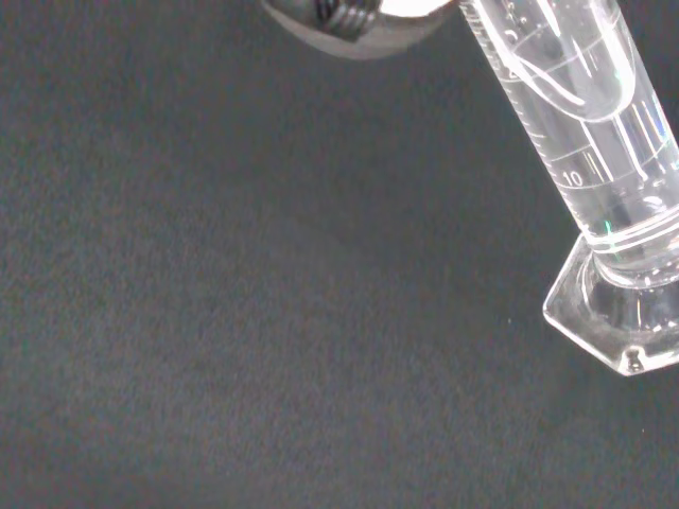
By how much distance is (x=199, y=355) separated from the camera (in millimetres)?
279

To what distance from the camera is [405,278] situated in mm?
278

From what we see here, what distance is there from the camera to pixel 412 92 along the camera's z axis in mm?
264

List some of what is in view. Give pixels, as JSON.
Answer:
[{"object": "cylinder", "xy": [578, 117]}]

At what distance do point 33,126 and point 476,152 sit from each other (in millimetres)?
179

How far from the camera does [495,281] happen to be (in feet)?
0.92

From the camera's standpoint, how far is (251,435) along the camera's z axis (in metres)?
0.29

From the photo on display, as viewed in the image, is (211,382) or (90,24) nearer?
(90,24)

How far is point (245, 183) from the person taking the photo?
26.7 cm

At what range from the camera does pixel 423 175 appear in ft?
0.89

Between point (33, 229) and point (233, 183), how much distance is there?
83mm

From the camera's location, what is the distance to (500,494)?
0.976 ft

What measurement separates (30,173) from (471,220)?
181 mm

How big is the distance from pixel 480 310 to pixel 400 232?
0.05m

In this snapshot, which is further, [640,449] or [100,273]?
[640,449]

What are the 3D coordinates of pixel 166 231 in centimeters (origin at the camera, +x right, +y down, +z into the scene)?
(-7.3, -1.0, 26.9)

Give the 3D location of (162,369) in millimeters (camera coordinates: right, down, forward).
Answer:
(-77, 49, 280)
